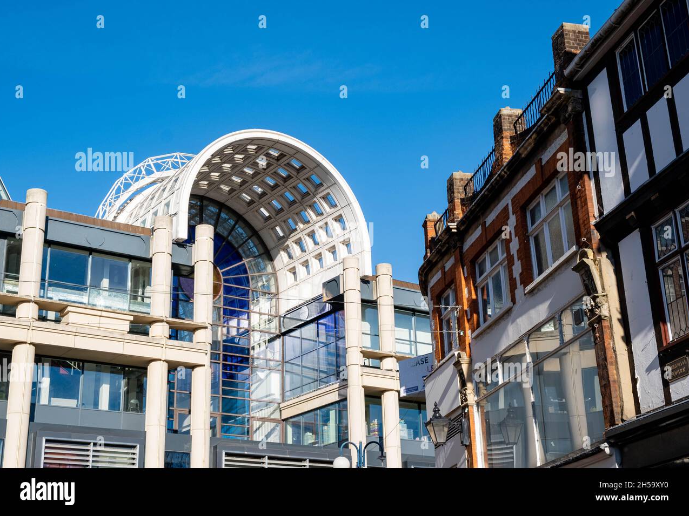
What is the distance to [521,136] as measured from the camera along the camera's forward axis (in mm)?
22158

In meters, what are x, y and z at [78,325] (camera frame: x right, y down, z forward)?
(-12.65, 3.19, 39.68)

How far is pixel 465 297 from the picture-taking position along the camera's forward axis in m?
25.6

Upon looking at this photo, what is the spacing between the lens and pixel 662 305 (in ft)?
50.4

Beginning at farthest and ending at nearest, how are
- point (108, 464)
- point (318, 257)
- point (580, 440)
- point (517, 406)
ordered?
point (318, 257)
point (108, 464)
point (517, 406)
point (580, 440)

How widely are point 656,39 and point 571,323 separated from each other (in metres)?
6.21

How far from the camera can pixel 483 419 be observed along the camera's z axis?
78.6ft

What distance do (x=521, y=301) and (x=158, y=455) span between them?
23828 mm

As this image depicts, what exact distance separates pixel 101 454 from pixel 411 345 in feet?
70.9

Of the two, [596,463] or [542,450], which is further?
[542,450]

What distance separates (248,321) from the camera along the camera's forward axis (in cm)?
5756

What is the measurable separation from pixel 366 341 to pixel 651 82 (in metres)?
36.7

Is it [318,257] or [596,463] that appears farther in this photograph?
[318,257]

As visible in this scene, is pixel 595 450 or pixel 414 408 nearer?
pixel 595 450

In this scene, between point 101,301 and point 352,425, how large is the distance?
15.1m

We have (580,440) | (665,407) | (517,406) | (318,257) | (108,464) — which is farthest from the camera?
(318,257)

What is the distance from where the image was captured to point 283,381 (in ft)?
180

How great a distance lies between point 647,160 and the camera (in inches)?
625

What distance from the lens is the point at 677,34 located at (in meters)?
15.2

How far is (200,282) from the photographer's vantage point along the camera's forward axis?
4497 cm

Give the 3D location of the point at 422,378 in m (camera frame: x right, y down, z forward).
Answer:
(3.28, 5.06, 35.03)

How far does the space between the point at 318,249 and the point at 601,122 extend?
41373mm

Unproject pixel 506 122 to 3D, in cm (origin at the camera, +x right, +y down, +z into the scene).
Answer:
(453, -380, 2344)
